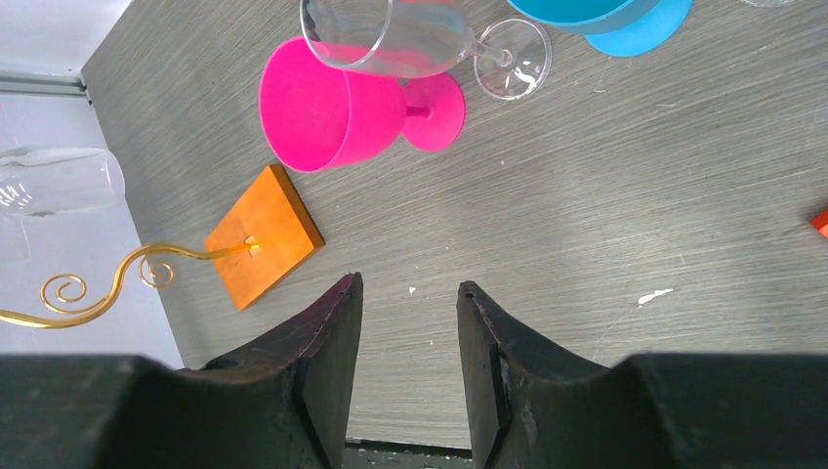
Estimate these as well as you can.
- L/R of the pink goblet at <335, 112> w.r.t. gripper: left
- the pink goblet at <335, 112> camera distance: 315 millimetres
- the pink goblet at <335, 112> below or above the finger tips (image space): above
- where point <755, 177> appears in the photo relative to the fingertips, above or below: above
